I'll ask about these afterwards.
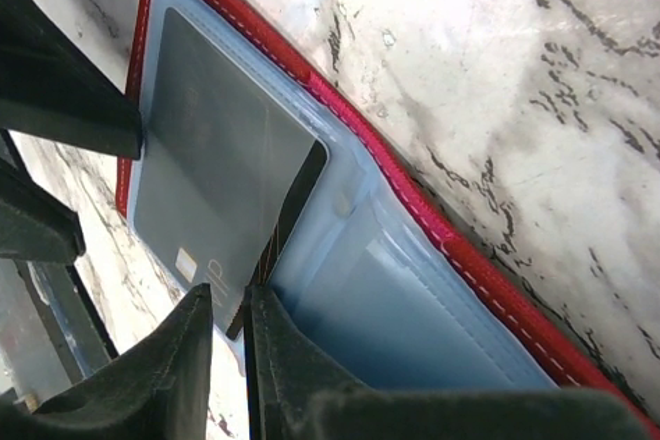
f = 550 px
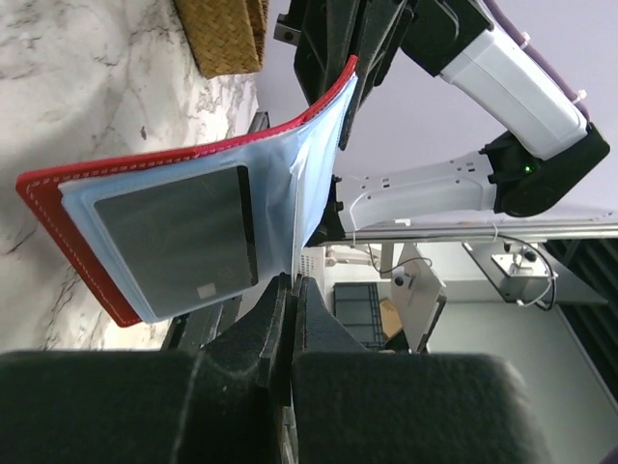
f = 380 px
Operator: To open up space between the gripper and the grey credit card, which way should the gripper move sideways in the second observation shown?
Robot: right
